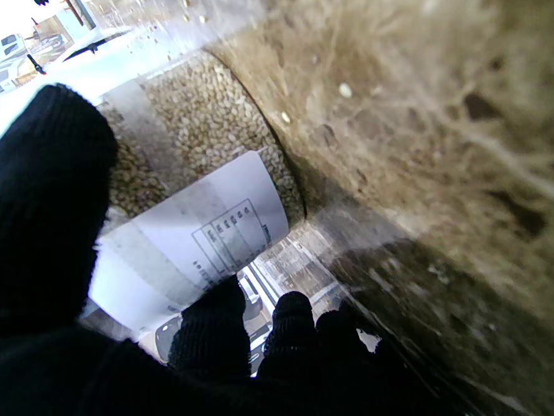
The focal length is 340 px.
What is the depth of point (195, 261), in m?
0.100
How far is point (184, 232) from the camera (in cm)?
9.4
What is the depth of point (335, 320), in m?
0.141
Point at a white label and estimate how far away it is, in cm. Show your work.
Position in the image: (199, 236)
Endpoints: (95, 301), (277, 195)
Size in pixels = sqrt((277 - 95)**2 + (301 - 195)**2) = 211 px
Actual size ~ 5.8 cm
Depth = focal length * actual size / size in pixels = 340 * 5.8 / 211 = 9.3 cm
